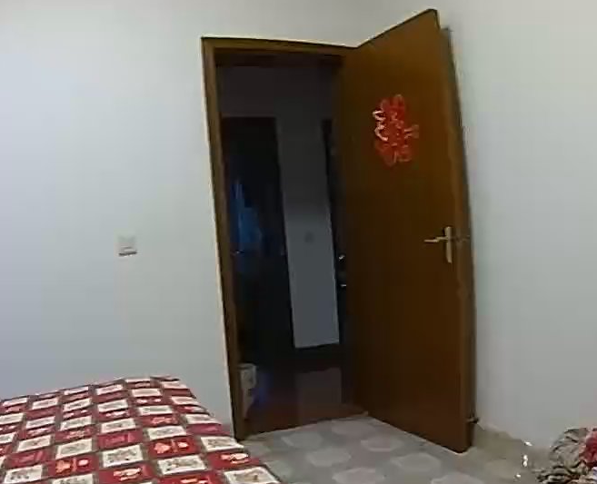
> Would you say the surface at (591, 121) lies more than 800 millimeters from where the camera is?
yes
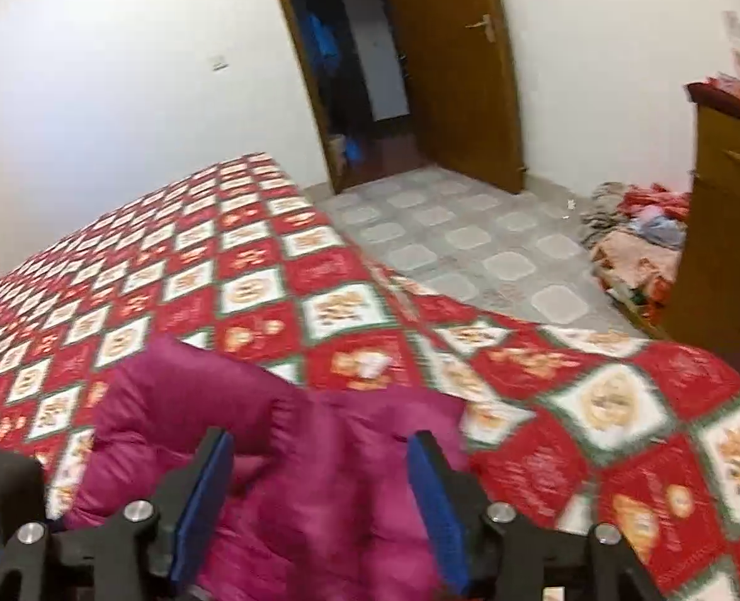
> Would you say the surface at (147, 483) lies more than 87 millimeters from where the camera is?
yes
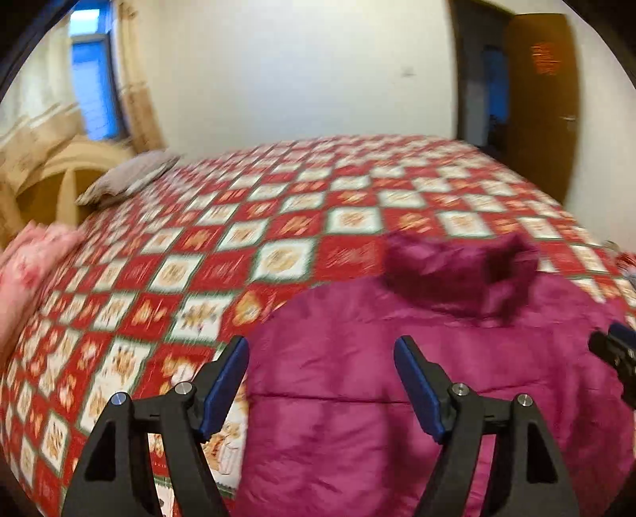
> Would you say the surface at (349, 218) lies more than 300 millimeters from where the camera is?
yes
